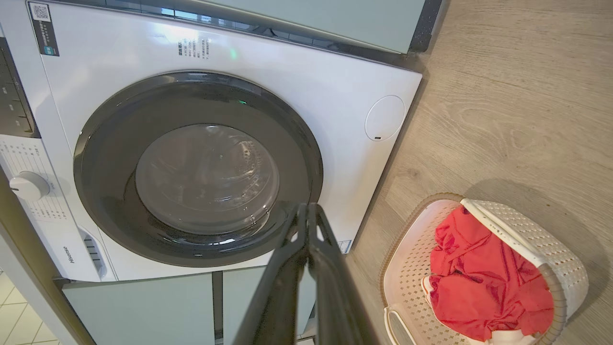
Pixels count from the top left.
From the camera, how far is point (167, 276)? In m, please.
About 0.636 metres
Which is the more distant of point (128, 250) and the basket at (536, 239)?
Point (128, 250)
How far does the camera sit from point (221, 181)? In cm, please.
About 54.5 centimetres
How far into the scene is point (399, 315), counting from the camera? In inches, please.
About 18.0 inches
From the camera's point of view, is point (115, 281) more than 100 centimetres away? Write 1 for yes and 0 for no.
0
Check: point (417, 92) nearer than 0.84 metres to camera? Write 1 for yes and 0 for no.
1
